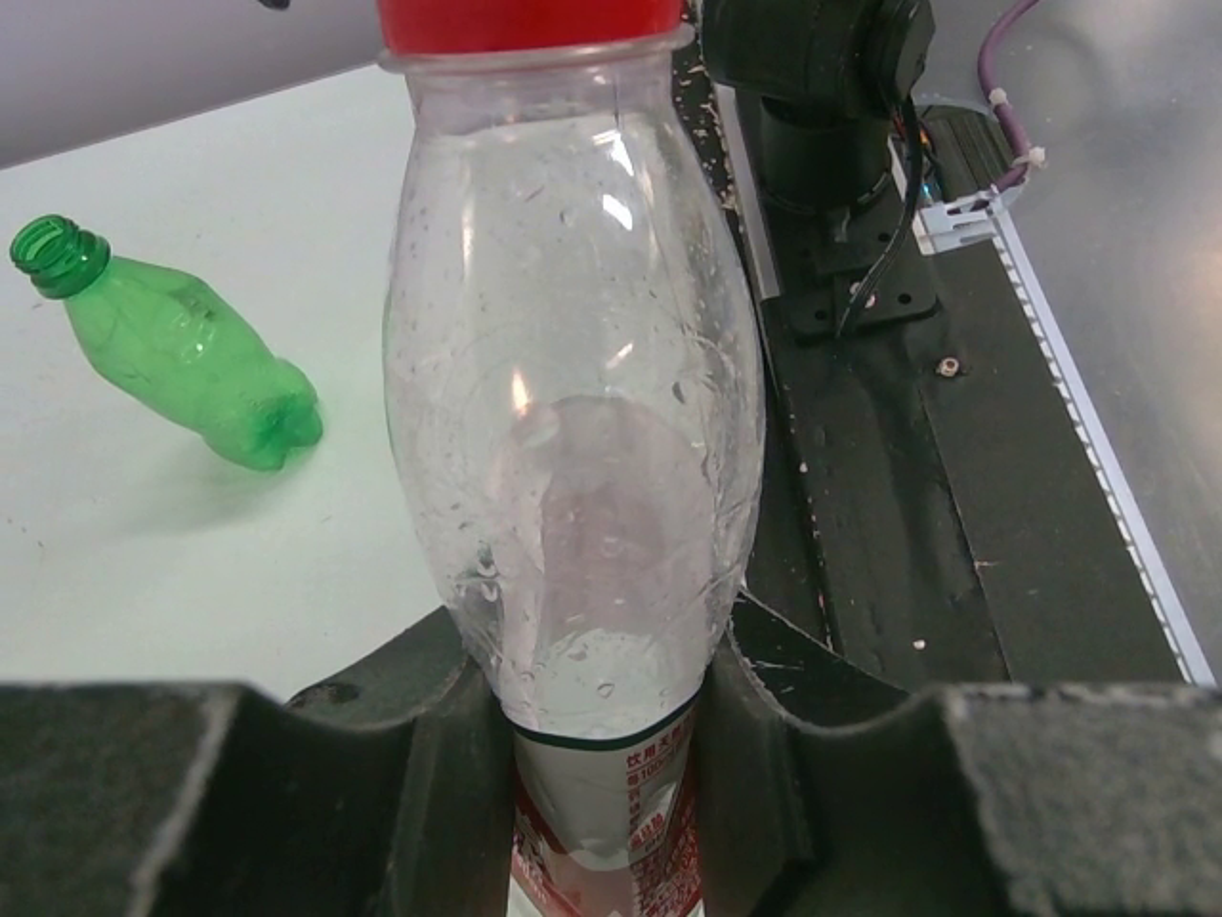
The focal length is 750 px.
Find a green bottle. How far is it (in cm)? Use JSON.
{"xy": [159, 335], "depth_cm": 31.7}
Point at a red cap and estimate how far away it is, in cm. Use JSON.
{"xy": [417, 33], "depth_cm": 7.3}
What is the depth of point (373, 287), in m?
0.461
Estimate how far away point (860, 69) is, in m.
0.298
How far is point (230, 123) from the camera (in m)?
0.581
